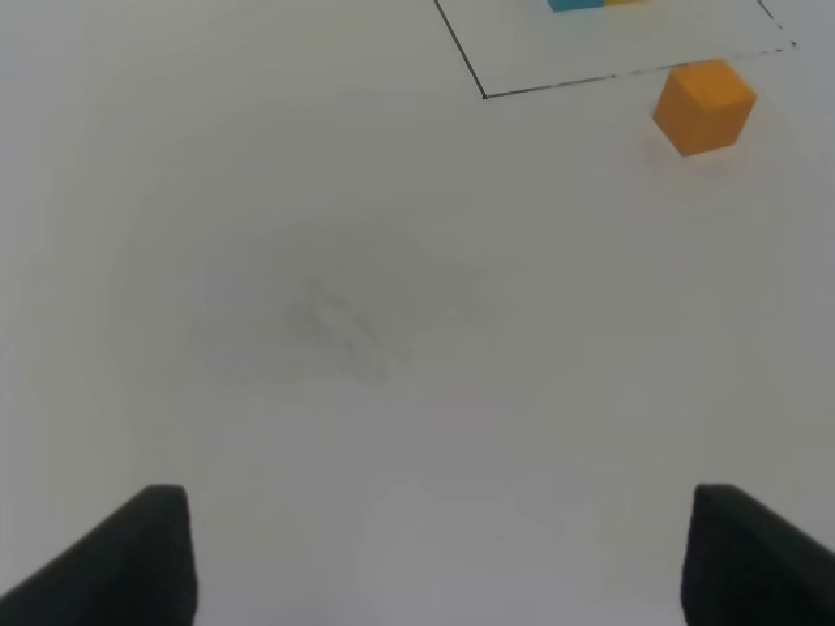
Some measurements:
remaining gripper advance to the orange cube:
0.379 m
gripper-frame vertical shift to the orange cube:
0.007 m up
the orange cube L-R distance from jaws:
0.165 m to the right
